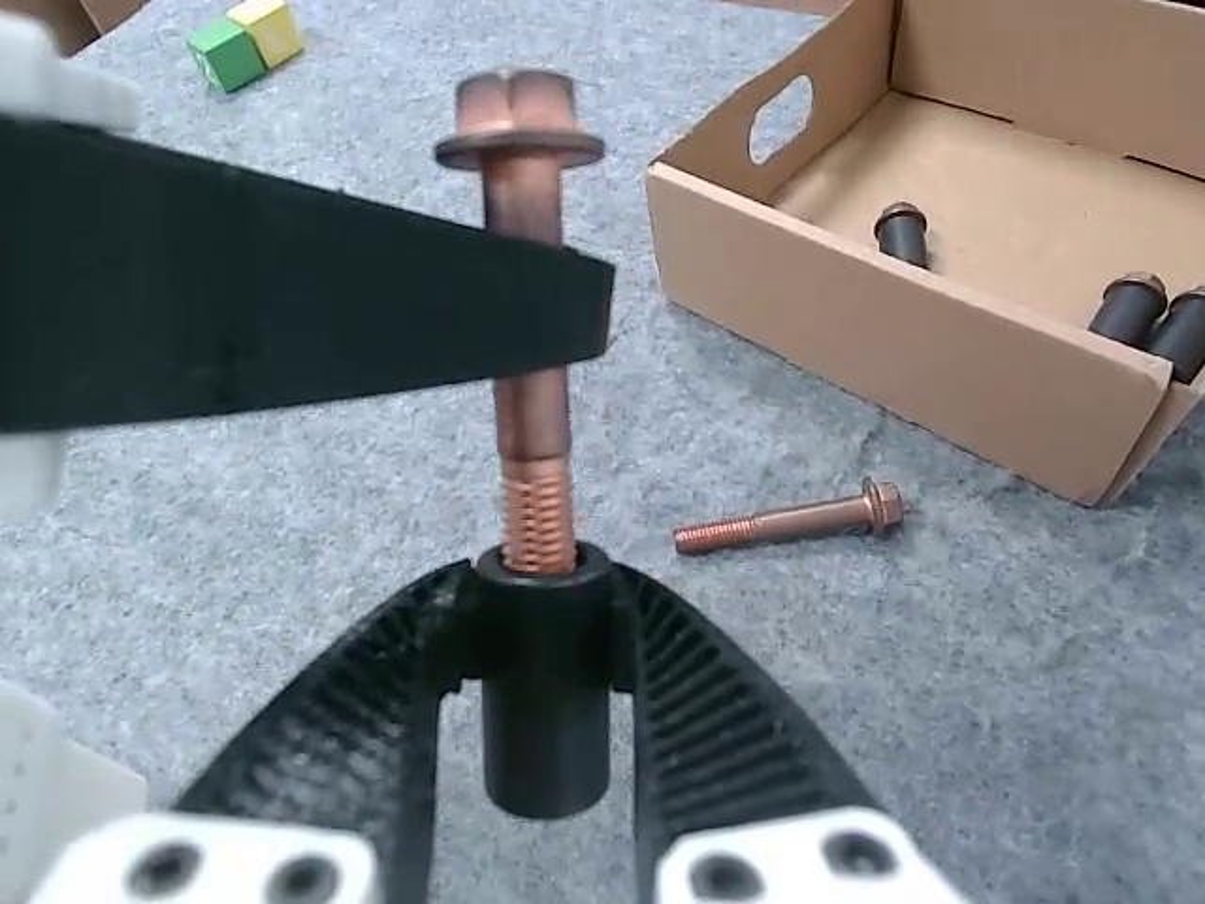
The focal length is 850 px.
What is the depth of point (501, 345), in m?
0.10
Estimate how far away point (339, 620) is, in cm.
28.6
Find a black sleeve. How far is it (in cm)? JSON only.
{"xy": [543, 716], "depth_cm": 12.3}
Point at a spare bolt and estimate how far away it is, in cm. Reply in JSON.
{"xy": [791, 518], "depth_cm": 27.3}
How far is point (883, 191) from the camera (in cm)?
35.9
